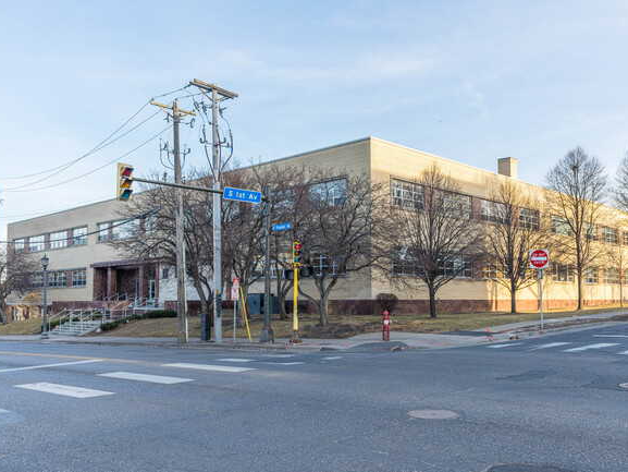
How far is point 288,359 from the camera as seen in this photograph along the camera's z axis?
16.7 metres

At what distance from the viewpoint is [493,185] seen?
147 ft

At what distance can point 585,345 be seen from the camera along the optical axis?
18.1 m

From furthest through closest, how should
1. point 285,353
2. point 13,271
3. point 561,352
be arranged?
1. point 13,271
2. point 285,353
3. point 561,352

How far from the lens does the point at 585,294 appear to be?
2148 inches

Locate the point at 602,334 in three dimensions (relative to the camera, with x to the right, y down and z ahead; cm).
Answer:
(1102, 374, 2245)

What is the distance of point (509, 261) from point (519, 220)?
4.85 meters

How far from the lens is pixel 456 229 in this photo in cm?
3248

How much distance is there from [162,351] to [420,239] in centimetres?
1572

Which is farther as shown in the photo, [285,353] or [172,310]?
[172,310]

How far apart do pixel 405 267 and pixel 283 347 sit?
14.1 metres

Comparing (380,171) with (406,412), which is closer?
(406,412)

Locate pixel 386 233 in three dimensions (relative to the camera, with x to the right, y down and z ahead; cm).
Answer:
(333, -10, 2703)

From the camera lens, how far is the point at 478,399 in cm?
877

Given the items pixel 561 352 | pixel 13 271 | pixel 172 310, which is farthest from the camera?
pixel 13 271

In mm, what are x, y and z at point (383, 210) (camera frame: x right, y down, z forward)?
(3283, -1180, 27863)

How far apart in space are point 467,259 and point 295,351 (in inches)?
754

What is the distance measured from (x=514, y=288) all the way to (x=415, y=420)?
115ft

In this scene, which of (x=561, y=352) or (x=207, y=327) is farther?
(x=207, y=327)

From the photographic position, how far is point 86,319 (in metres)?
46.7

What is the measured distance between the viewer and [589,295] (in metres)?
55.3

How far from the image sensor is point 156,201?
30427mm

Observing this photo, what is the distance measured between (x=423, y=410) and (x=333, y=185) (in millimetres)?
24906
